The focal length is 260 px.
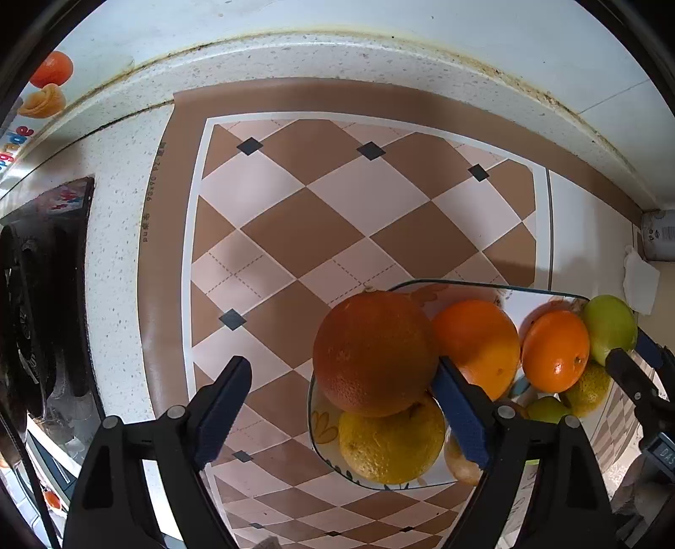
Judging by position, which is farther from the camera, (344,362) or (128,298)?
(128,298)

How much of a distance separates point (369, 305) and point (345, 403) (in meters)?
0.04

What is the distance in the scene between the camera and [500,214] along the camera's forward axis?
0.16 metres

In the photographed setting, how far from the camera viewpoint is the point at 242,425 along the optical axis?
16.8 centimetres

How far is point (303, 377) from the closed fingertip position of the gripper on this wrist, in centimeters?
5.1

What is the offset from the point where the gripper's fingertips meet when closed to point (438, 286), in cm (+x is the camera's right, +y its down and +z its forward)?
(5.6, -3.5, 0.7)

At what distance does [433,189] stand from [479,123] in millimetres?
80

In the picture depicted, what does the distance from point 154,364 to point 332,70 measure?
10.23 inches

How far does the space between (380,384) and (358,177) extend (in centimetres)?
12.6

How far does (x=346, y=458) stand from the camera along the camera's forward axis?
112mm

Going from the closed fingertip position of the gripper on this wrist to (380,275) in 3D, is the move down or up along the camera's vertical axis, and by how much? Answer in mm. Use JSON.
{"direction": "up", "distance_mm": 42}

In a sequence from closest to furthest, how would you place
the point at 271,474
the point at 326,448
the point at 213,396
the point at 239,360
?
the point at 213,396 < the point at 239,360 < the point at 326,448 < the point at 271,474

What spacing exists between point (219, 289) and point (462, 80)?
22.7 cm

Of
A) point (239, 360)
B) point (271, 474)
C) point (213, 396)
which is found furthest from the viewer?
point (271, 474)

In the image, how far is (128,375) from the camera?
0.16 metres

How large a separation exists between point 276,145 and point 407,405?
0.559 feet

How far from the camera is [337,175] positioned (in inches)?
6.15

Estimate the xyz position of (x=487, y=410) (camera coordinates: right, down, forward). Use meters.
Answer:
(0.050, 0.042, 0.070)

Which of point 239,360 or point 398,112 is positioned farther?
point 398,112

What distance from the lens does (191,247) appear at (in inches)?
6.15

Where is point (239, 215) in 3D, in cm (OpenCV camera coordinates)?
(-6.5, -4.7, 15.6)

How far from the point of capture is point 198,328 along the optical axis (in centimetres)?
16.1

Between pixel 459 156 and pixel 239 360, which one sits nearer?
pixel 239 360

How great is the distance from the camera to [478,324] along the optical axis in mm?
114

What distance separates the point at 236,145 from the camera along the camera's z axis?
5.96 inches

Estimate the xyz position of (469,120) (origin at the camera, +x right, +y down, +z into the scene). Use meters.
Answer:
(0.103, -0.131, 0.154)

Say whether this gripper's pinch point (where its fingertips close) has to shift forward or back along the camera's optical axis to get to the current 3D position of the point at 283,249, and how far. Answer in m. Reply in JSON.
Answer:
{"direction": "forward", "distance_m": 0.028}
